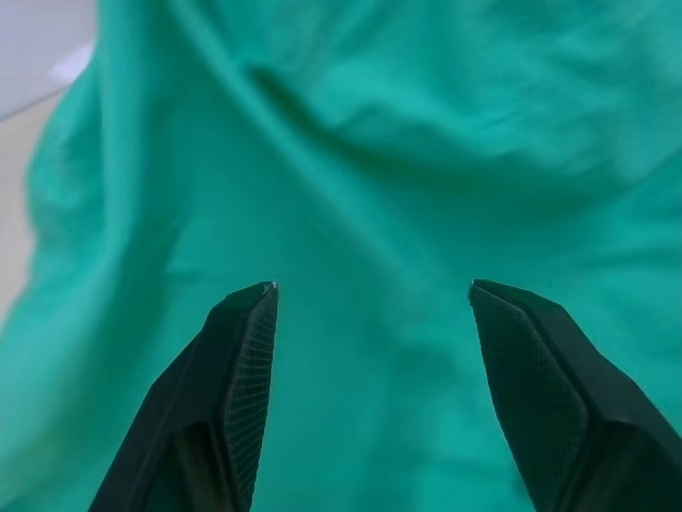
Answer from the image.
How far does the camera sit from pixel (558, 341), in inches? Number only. 2.7
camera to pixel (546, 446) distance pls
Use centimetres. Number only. 7.0
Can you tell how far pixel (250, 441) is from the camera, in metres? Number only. 0.074
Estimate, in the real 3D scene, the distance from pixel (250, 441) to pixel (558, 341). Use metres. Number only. 0.055
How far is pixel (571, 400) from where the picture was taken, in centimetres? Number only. 6.3
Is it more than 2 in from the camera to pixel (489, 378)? yep
